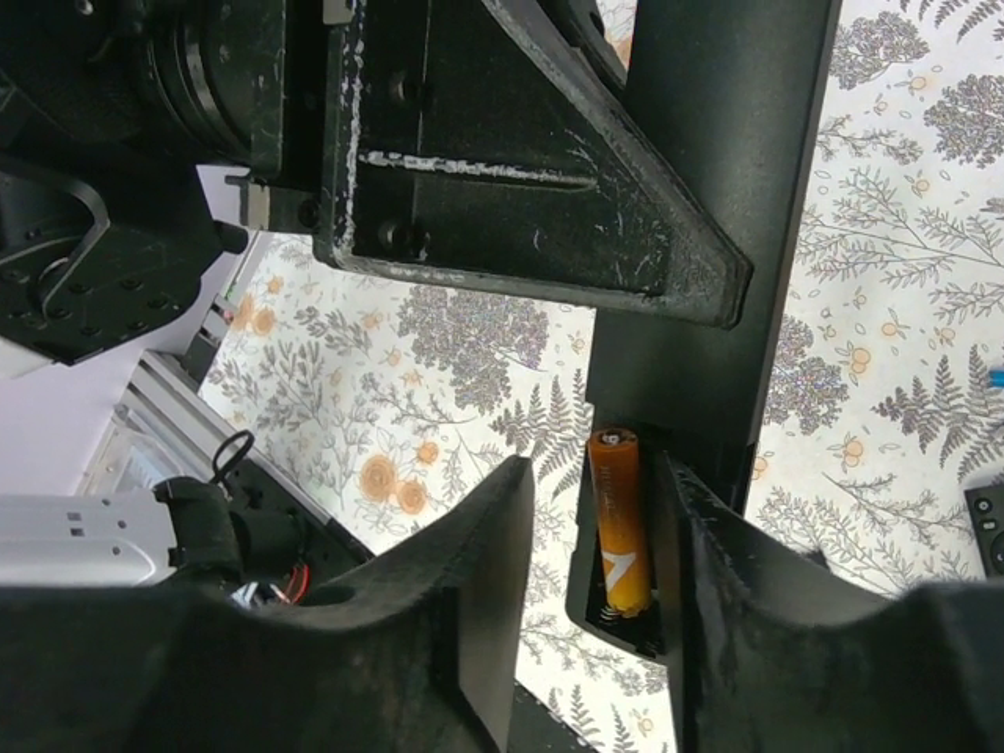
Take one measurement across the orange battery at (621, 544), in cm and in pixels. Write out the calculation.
True size ≈ 4.3 cm
Edges: (612, 428), (627, 616)
Size in the image = √((627 − 612)² + (616 − 428)²) = 189 px
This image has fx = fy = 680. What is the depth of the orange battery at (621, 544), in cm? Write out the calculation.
Depth = focal length × true size / size in the image = 680 × 4.3 / 189 = 15.5 cm
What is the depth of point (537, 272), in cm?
13.8
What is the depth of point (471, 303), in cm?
57.3
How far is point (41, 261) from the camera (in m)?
0.20
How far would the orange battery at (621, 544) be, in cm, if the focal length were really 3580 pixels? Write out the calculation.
Depth = focal length × true size / size in the image = 3580 × 4.3 / 189 = 81.4 cm
